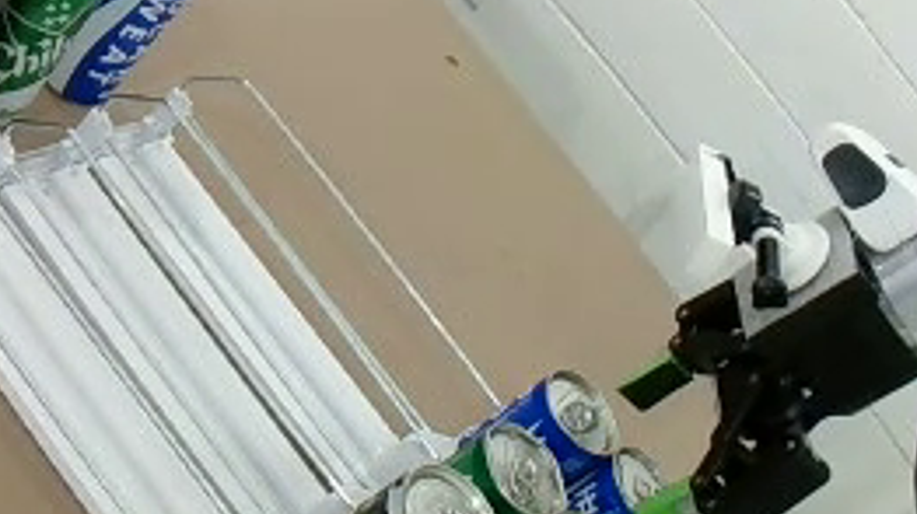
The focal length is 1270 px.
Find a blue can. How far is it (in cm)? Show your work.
Position in the image: (565, 407)
Edge pixels: (522, 397), (578, 473)
Apparent size = √((578 − 522)² + (473 − 397)²) = 94 px
Physical size ≈ 4.8 cm
Depth = focal length × physical size / apparent size = 1270 × 4.8 / 94 = 64.9 cm
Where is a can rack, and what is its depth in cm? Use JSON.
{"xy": [173, 372], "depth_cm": 66.2}
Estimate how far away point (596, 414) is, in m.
0.649
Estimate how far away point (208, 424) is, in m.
0.661
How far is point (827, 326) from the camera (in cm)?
56.0
